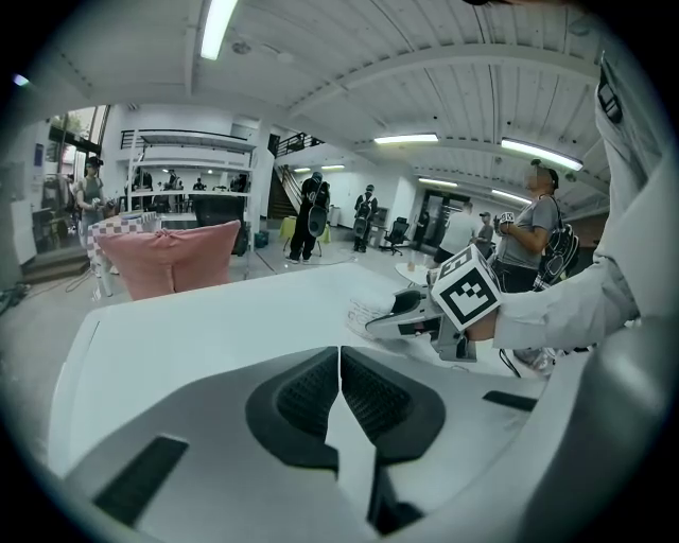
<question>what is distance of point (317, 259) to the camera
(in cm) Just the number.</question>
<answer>313.8</answer>
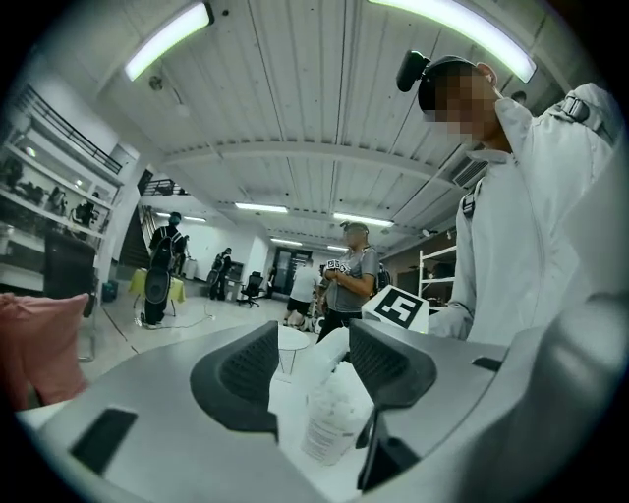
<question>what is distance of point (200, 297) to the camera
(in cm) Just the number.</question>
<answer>376.5</answer>
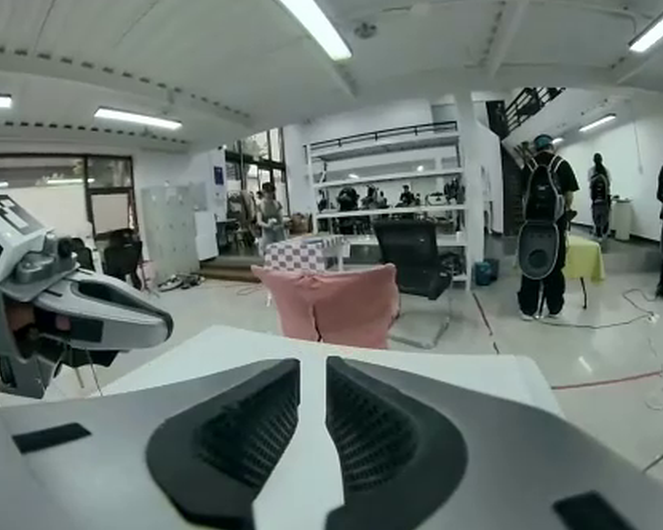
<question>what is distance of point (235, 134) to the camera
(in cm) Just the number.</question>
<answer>413.4</answer>
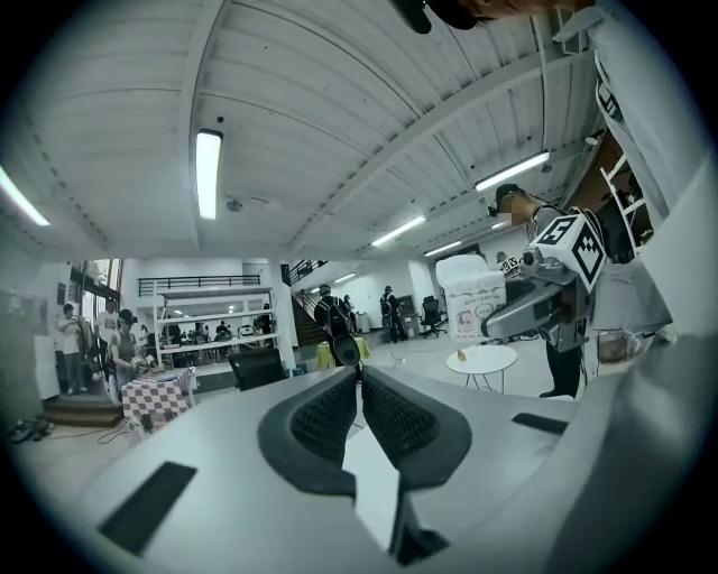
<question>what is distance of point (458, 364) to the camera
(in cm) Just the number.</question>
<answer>105.3</answer>
